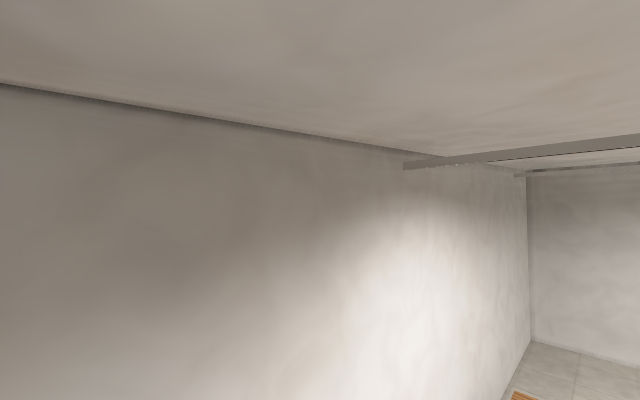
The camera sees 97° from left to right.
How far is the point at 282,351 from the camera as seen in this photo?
125.3cm

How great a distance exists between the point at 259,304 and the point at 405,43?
1.048 metres

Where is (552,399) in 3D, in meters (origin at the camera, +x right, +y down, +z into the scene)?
(2.944, 2.526, 3.605)

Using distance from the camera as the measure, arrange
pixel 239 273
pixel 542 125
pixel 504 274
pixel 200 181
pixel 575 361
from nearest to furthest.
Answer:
pixel 200 181 → pixel 239 273 → pixel 542 125 → pixel 504 274 → pixel 575 361

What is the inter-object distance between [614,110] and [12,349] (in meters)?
2.146

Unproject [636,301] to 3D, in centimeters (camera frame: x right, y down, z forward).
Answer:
(457.4, 146.7, 411.5)

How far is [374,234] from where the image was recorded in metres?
1.758

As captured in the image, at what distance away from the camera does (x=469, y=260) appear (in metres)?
2.932

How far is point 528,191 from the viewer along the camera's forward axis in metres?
4.971

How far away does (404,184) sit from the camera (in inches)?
79.78

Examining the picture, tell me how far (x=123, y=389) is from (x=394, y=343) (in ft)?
5.112

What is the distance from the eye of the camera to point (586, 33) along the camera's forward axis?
0.568m

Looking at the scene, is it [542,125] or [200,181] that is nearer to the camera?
[200,181]

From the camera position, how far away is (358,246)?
64.73 inches

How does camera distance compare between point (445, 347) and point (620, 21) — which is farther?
point (445, 347)

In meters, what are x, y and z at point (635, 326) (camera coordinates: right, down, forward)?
(4.578, 1.836, 4.131)

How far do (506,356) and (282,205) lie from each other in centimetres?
431.8

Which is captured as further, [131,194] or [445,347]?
[445,347]

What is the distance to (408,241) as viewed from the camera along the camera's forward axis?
205.2cm

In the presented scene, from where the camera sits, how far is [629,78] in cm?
82.1

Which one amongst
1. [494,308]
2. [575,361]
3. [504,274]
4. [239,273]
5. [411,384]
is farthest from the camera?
[575,361]

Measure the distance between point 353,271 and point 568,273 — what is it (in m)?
4.967

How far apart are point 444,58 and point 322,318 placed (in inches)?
48.61
